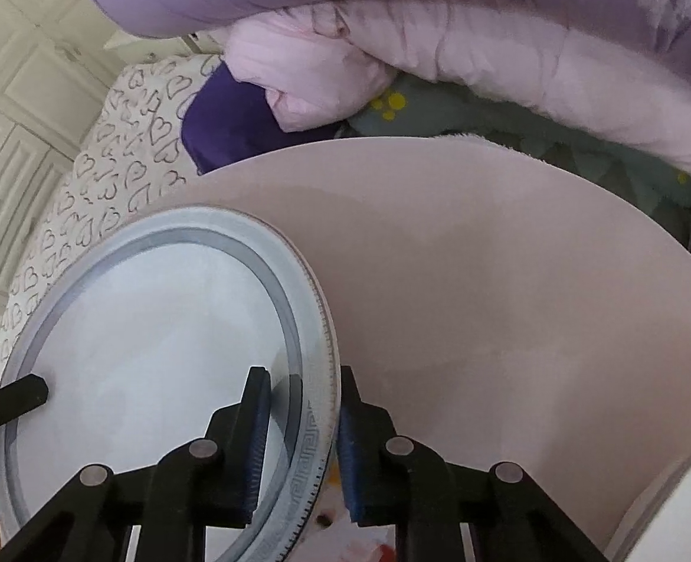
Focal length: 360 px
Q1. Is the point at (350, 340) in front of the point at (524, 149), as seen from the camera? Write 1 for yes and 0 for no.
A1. 1

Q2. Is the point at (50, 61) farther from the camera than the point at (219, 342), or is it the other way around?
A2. point at (50, 61)

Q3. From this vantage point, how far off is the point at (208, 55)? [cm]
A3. 85.8

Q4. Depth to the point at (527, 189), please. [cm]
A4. 14.6

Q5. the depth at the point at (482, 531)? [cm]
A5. 6.0

